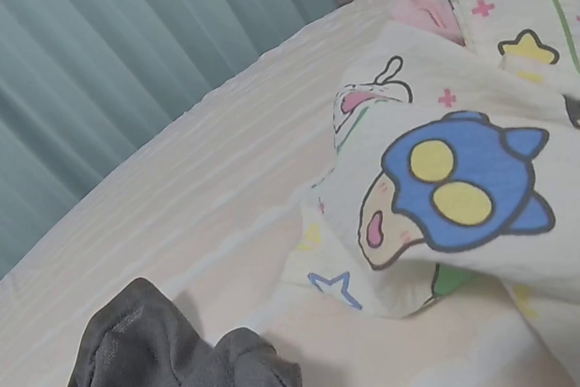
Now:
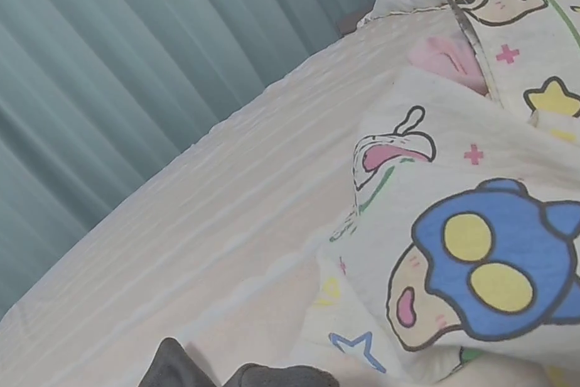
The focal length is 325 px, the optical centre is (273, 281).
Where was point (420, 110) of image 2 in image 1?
[398, 60]
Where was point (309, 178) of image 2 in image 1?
[297, 138]
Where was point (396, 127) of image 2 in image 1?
[376, 77]
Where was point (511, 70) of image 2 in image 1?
[486, 22]
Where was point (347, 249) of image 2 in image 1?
[325, 189]
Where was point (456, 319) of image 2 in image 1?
[419, 234]
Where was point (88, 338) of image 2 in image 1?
[78, 298]
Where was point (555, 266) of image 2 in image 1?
[513, 183]
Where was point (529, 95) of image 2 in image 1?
[503, 46]
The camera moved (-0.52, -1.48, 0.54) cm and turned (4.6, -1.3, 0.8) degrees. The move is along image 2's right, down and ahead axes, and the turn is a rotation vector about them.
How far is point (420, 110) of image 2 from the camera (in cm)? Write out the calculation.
In image 1: (398, 60)
Lens distortion: too large to triangulate
Depth ≈ 11.1 cm
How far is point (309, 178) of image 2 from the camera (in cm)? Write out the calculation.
In image 1: (297, 138)
Lens distortion: too large to triangulate
Depth ≈ 27.8 cm
